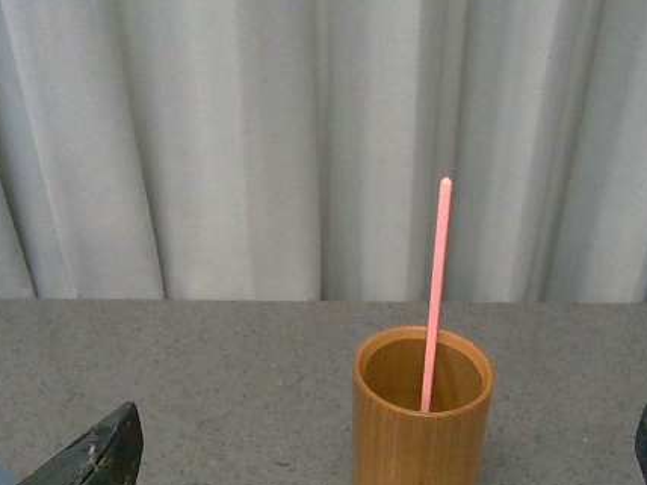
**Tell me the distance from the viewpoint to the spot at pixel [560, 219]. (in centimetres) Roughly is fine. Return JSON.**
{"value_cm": 67}

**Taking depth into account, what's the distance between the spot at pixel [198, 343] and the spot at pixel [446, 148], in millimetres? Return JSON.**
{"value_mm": 316}

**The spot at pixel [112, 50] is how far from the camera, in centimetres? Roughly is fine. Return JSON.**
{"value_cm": 55}

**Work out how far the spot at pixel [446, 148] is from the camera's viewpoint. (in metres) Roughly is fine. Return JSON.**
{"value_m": 0.62}

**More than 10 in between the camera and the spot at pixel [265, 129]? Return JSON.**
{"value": true}

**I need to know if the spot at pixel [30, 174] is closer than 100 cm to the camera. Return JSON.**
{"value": true}

